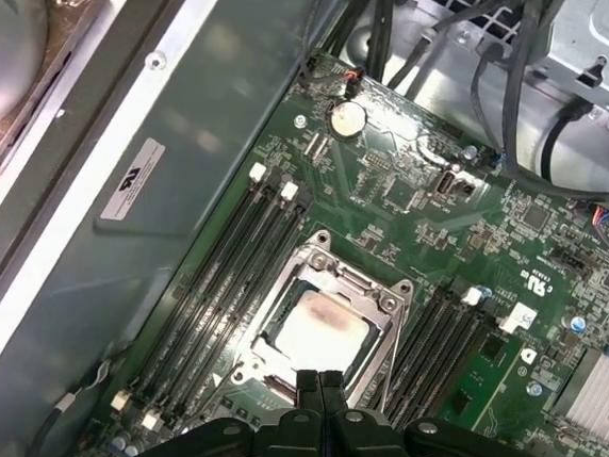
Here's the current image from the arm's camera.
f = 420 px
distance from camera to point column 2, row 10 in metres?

0.238 m.

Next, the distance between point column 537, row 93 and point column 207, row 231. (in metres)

0.220 m.

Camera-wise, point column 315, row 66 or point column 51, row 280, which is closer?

Point column 51, row 280.

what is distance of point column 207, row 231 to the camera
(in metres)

0.247 m.

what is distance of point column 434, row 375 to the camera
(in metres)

0.239 m.

